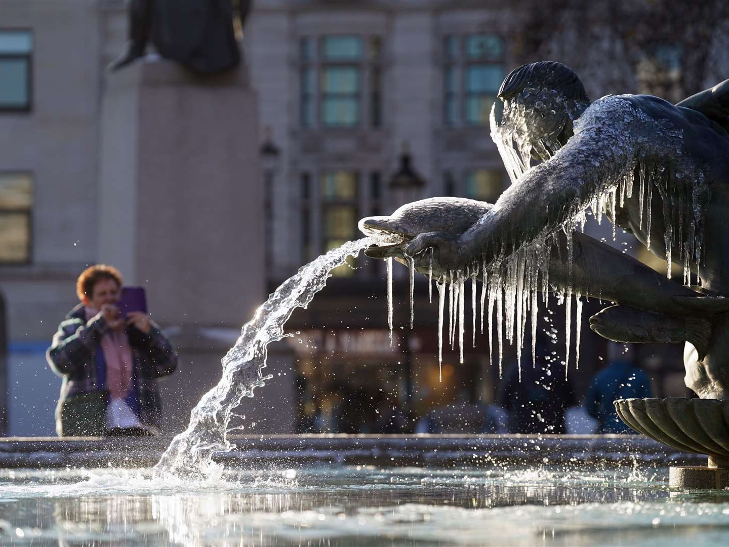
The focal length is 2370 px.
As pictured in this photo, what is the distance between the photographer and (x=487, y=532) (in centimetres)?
464

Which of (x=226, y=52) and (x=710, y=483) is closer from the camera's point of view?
(x=710, y=483)

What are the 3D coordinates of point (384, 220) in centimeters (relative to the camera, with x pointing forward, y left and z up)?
(636, -5, 14)

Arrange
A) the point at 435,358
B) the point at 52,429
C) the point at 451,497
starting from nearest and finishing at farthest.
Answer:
the point at 451,497
the point at 52,429
the point at 435,358

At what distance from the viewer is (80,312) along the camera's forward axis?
13.6m

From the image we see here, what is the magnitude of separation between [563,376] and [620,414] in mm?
10168

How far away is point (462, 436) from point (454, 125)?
43.3 meters

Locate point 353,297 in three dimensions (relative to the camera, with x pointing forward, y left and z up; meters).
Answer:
(49.79, 0.24, -0.51)

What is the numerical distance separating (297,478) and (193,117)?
14.4m

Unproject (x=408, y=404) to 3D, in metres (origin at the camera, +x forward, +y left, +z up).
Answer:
(40.72, -0.76, -2.25)

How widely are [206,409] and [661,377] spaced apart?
1409 inches

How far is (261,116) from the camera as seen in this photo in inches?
2063

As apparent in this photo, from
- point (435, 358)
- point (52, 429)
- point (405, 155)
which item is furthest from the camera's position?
point (435, 358)

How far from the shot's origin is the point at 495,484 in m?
7.31

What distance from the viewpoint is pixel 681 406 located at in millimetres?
6011

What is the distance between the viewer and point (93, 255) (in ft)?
171

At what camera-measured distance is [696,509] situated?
518 centimetres

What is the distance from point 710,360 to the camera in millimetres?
6383

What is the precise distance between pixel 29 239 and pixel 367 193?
7.61m

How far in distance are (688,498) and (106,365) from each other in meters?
7.26

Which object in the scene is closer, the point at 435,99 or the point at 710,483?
the point at 710,483

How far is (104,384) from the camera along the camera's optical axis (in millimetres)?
12568
